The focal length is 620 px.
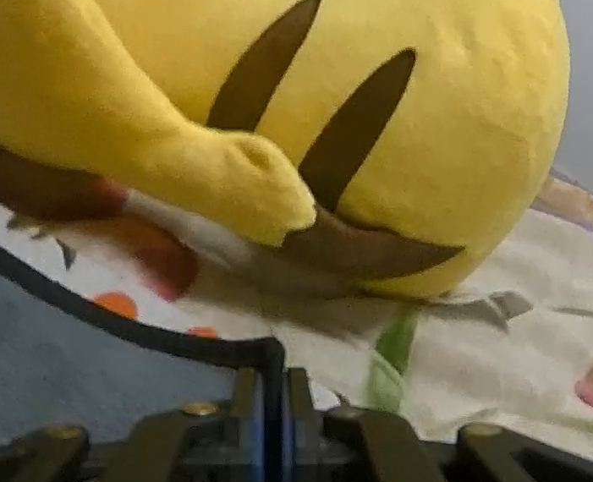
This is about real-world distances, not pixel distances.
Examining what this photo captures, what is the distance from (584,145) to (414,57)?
1216 mm

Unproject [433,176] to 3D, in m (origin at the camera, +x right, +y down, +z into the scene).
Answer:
(0.069, -0.032, 0.308)

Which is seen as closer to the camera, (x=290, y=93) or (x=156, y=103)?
(x=156, y=103)

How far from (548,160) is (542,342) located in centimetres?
15.0

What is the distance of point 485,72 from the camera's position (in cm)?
29.3

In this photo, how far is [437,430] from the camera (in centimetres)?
31.4

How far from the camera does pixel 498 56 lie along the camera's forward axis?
0.964 feet

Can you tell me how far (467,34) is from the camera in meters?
0.295

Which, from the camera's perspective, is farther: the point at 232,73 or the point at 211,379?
the point at 232,73

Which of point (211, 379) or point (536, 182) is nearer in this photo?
point (211, 379)

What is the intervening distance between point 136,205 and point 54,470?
29.2 centimetres

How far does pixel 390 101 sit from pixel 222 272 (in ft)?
0.446

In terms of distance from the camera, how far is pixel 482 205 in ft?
1.052

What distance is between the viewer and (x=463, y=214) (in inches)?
12.61

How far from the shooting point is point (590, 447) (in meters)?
0.336

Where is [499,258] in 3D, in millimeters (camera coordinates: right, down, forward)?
(162, 14, 482)

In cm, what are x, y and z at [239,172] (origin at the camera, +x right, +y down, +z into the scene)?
(-2.6, -3.2, 28.6)

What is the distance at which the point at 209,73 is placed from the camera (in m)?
0.322

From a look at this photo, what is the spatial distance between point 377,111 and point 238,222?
0.088 m

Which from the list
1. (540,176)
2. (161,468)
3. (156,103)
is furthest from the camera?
(540,176)

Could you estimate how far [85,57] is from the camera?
25.2 centimetres

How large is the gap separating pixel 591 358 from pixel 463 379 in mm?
141

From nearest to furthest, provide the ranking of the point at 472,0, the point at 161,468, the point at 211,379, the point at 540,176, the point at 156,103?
the point at 161,468 < the point at 211,379 < the point at 156,103 < the point at 472,0 < the point at 540,176
